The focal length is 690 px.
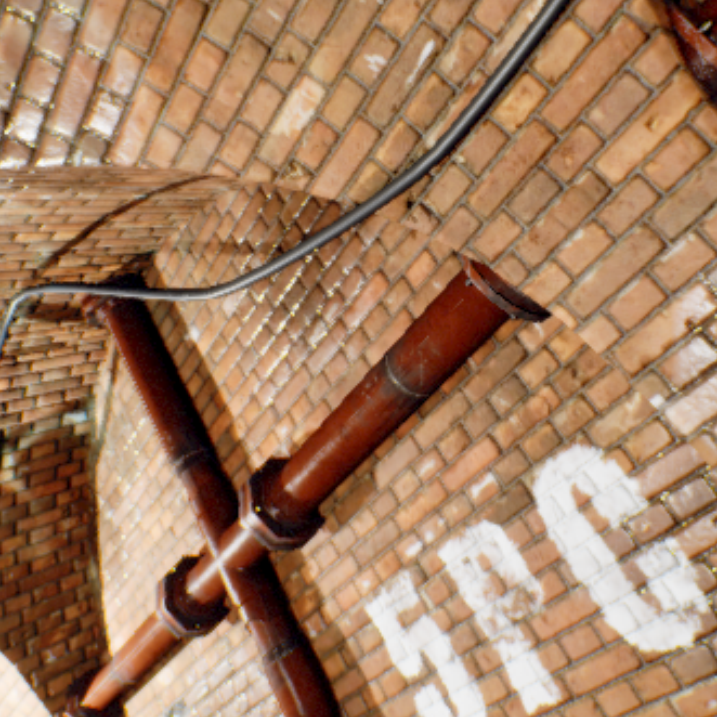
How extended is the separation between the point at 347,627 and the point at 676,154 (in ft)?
7.87

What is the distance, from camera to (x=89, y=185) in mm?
2673

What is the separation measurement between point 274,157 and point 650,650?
6.01 ft

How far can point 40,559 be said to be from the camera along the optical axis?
470cm

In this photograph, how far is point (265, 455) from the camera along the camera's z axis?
11.0ft

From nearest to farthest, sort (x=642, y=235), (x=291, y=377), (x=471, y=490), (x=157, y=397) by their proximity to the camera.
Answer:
(x=642, y=235), (x=471, y=490), (x=291, y=377), (x=157, y=397)

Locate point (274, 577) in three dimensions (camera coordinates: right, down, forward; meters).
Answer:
(-0.36, 0.96, 3.40)

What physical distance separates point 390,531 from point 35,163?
182cm

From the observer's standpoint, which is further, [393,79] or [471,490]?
[471,490]

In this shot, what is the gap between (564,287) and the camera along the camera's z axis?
176 cm

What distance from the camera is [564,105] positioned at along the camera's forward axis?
5.16ft

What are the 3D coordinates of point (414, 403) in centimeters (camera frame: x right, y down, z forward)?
(21, 14, 246)

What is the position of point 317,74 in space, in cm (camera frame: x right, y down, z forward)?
(-11, -77, 180)

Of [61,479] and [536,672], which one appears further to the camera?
[61,479]

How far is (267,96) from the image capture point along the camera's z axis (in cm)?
188

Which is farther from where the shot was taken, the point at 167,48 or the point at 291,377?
the point at 291,377

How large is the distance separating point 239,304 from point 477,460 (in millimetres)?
1433

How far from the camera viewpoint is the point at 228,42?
1809 mm

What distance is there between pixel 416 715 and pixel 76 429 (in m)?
2.74

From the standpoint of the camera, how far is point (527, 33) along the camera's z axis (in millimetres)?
1493

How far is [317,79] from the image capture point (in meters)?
1.81

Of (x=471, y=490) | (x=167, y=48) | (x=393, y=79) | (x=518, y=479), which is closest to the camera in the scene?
(x=393, y=79)

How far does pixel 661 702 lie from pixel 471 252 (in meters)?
1.44
